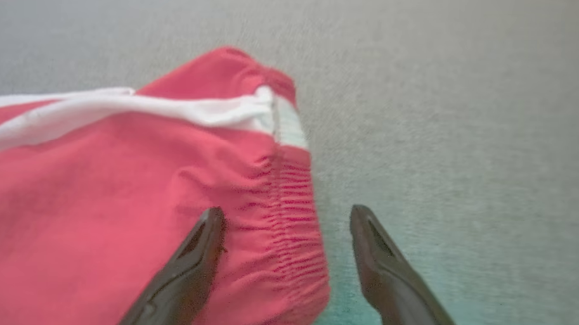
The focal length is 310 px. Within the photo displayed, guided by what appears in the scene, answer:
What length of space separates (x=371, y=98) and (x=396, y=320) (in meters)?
0.145

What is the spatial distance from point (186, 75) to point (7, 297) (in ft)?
0.376

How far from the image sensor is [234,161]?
0.111 metres

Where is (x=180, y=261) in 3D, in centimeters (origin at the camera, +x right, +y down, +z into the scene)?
(-2.9, 2.7, 8.2)

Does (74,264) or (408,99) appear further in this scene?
(408,99)

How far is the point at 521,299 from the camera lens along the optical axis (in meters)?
0.122

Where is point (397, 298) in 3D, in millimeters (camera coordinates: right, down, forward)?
(25, 32, 71)

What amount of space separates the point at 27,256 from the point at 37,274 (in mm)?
10

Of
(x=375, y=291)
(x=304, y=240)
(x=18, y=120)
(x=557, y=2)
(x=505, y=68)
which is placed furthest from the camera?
(x=557, y=2)

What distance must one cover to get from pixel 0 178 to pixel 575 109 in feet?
0.997

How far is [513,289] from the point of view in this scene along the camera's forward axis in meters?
0.124

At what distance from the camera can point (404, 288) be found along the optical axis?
0.238ft

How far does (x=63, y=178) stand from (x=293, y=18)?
203mm

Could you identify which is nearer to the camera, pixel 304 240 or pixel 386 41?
pixel 304 240

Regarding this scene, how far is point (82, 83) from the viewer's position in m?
0.215

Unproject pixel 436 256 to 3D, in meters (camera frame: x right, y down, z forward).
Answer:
(0.063, 0.041, 0.133)

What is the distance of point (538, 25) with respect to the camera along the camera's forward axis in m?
0.247

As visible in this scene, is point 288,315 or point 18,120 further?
point 18,120

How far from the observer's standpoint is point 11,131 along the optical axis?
0.151 meters

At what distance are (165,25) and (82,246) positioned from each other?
0.204 metres

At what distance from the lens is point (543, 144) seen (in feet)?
0.549

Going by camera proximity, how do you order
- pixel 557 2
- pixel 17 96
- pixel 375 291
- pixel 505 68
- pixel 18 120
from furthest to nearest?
pixel 557 2, pixel 505 68, pixel 17 96, pixel 18 120, pixel 375 291

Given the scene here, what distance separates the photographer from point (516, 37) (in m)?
0.234
